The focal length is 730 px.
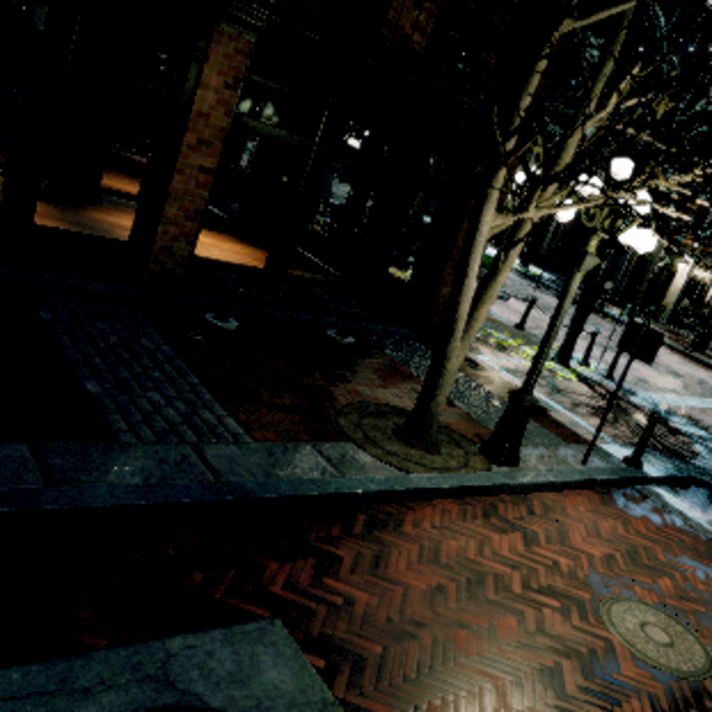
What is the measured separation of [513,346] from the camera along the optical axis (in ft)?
49.6

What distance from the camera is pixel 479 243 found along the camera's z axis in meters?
7.38

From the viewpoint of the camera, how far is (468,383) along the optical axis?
11.2 metres

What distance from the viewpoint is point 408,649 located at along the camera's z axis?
16.5ft

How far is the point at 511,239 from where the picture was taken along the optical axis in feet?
24.9

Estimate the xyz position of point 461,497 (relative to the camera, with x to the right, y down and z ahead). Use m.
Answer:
(1.14, 1.48, 7.59)

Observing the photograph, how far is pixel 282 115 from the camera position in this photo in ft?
50.8

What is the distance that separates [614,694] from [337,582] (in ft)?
7.20

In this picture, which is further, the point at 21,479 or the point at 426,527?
the point at 426,527

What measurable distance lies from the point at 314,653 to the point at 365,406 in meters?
4.24

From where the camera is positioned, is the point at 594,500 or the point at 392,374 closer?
the point at 594,500

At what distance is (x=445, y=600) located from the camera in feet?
18.8

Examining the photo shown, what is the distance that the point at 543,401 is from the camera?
11.8 metres

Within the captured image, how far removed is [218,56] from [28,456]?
18.2ft

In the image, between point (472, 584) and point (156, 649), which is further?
point (472, 584)

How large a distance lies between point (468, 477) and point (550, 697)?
116 inches

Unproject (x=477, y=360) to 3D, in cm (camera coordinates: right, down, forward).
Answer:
(223, 8, 1290)

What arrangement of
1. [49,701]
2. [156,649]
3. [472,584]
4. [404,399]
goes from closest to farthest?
[49,701]
[156,649]
[472,584]
[404,399]

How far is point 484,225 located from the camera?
7.32 m

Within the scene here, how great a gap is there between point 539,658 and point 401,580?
119 centimetres

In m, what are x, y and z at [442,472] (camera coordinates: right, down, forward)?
(0.95, 1.23, 7.66)

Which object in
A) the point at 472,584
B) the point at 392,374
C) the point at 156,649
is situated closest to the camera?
the point at 156,649

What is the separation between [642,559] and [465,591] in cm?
273
